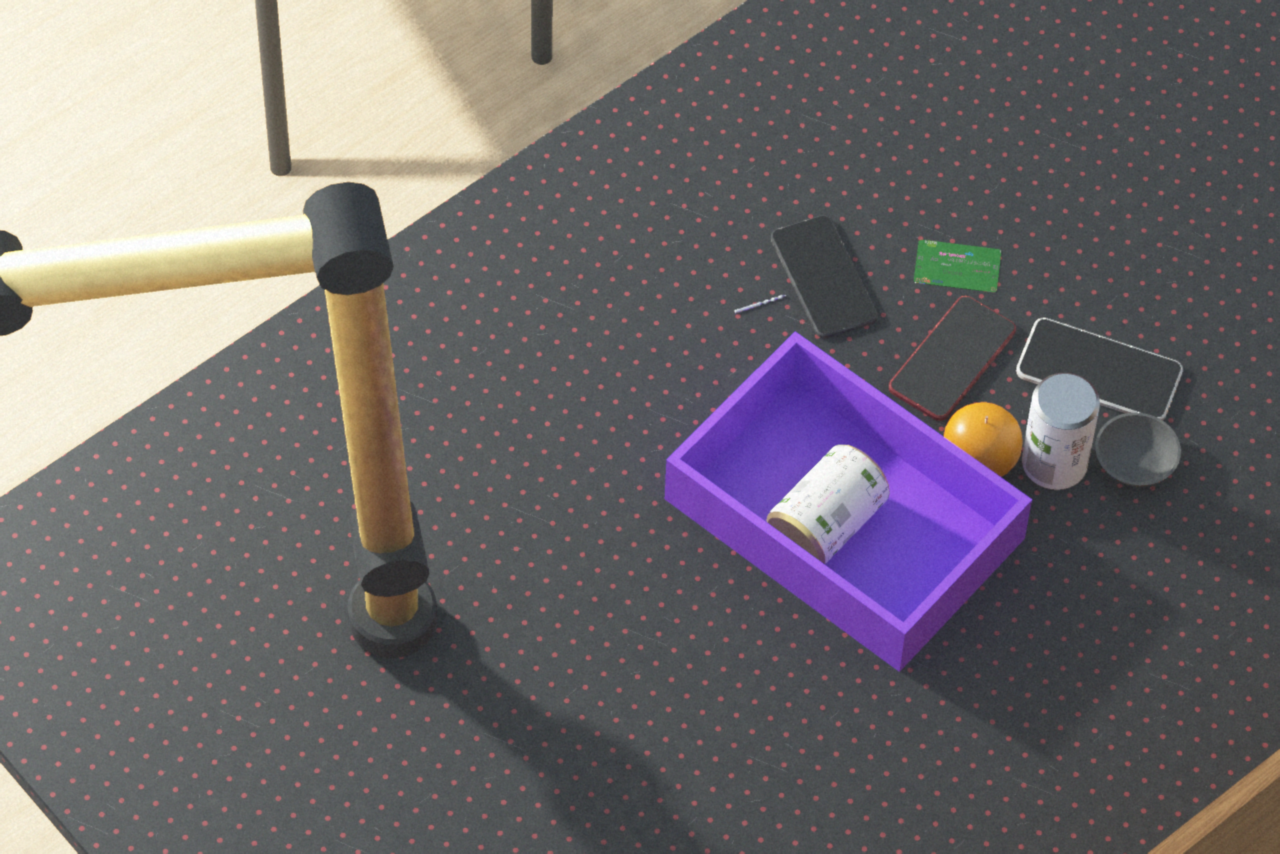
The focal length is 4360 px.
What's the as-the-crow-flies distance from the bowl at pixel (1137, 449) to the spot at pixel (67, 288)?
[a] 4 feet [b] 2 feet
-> [a]
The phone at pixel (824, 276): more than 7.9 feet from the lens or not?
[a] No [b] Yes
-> [b]
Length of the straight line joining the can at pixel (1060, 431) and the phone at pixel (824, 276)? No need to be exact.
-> 1 foot
